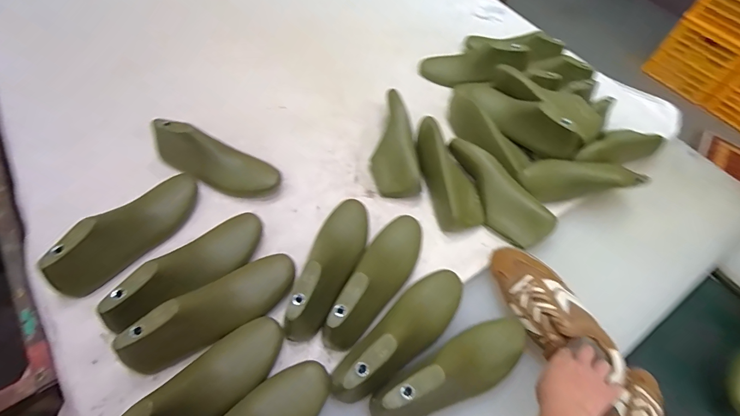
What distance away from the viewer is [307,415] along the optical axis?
485 millimetres

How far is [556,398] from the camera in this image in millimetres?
424

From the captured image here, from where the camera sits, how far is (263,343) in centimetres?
52.0

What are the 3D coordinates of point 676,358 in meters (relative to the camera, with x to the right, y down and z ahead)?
(0.563, 0.277, 0.685)

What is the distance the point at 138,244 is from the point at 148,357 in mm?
197

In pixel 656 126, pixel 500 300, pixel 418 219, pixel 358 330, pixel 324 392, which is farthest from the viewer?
pixel 656 126

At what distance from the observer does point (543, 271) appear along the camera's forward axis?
1.972 ft

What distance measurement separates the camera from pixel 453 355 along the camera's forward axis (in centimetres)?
50.3

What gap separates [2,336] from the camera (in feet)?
3.397

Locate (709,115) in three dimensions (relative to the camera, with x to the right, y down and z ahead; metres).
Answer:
(1.878, -0.511, 2.063)

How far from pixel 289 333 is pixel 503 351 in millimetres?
311

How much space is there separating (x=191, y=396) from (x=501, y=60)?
89.8cm

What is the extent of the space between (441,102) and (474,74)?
99 millimetres

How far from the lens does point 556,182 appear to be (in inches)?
27.65

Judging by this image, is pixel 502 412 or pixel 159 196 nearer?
pixel 502 412

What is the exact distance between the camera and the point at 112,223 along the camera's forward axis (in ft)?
1.854

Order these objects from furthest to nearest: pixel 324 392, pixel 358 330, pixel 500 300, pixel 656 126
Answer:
pixel 656 126, pixel 500 300, pixel 358 330, pixel 324 392

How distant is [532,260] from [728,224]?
510 millimetres

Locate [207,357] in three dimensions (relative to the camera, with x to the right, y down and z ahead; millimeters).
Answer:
(-213, 196, 489)

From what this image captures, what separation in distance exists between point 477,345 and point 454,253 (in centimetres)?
17.7

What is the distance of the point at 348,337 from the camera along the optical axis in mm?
544

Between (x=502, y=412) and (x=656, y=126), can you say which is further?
(x=656, y=126)
